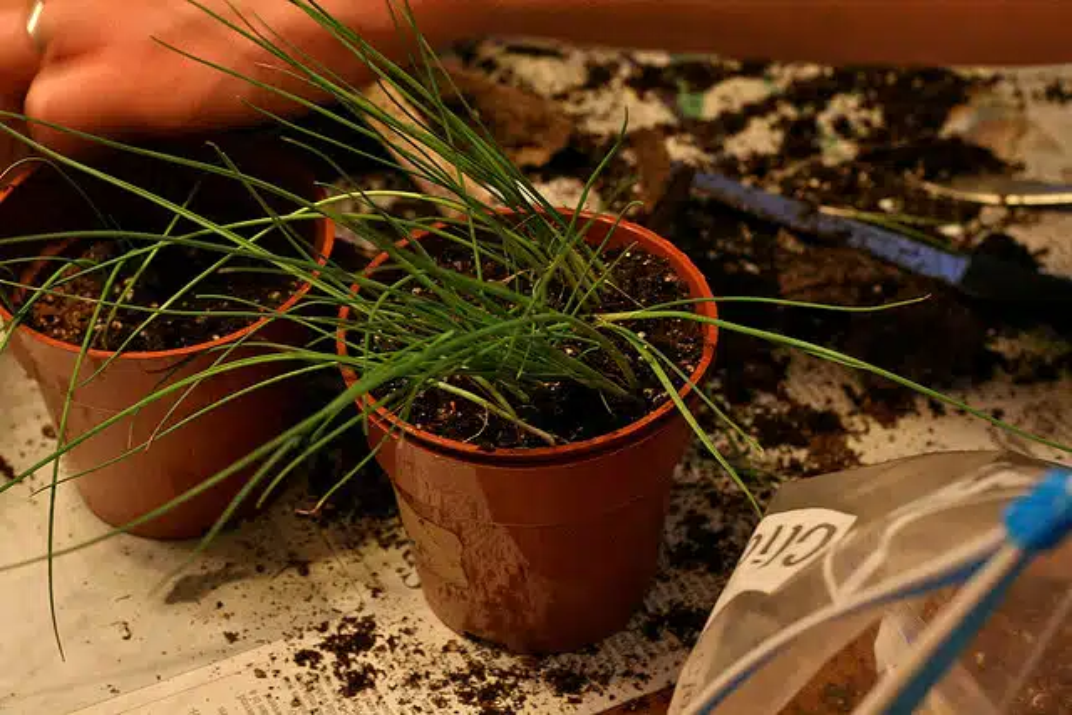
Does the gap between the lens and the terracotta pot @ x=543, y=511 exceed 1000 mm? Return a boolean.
False
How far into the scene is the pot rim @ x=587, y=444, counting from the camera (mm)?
About 508 mm
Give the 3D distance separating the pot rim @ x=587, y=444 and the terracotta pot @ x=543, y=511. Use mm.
About 28 mm
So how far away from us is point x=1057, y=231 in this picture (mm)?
About 705 mm
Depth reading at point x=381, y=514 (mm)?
About 623 mm
